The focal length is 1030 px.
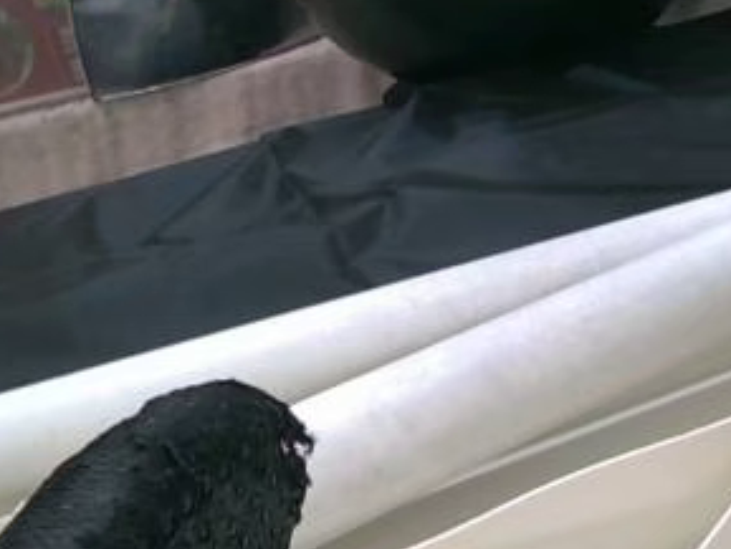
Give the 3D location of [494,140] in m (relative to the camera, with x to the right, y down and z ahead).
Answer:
(0.075, -0.076, 0.594)

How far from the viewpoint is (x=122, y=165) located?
1064 millimetres

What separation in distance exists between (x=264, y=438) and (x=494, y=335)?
0.177 metres

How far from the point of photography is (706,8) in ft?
2.838

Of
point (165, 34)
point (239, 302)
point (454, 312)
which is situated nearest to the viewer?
point (454, 312)

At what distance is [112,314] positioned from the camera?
0.486 m

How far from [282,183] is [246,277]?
0.145 m

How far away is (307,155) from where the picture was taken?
2.182ft

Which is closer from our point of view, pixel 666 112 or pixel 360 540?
pixel 360 540

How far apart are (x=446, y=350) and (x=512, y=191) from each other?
10.02 inches

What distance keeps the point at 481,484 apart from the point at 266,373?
7.5 centimetres

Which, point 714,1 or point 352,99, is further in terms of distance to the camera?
point 352,99

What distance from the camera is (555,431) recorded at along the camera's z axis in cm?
26.4

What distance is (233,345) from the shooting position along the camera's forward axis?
12.16 inches

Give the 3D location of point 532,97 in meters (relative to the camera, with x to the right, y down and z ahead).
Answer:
(0.109, -0.114, 0.663)

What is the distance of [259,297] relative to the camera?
0.461 metres

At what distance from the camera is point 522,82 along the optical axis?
712 mm

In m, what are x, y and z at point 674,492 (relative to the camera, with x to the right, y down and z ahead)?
(0.073, 0.052, 0.233)

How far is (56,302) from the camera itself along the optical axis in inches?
20.50

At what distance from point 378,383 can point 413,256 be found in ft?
0.648

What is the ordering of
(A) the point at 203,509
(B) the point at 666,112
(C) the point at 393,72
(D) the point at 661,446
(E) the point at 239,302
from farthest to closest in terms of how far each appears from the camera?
(C) the point at 393,72, (B) the point at 666,112, (E) the point at 239,302, (D) the point at 661,446, (A) the point at 203,509

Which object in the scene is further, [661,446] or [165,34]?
[165,34]

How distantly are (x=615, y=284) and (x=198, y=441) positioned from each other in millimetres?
206
